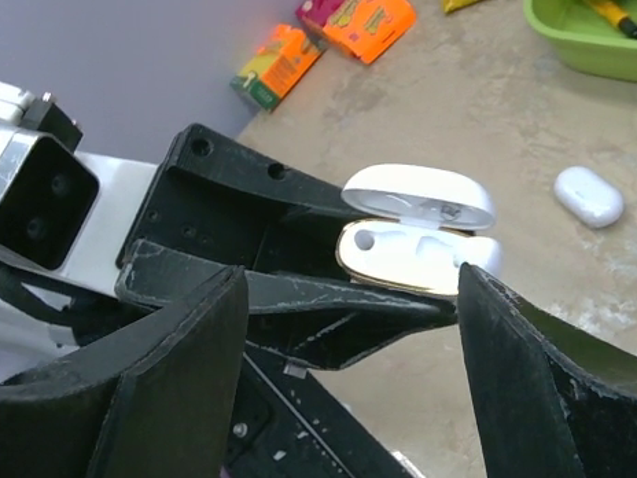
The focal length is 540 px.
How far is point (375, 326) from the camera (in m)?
0.210
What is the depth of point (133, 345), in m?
0.088
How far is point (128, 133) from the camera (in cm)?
73.2
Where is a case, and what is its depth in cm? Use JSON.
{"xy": [416, 254], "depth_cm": 18.2}
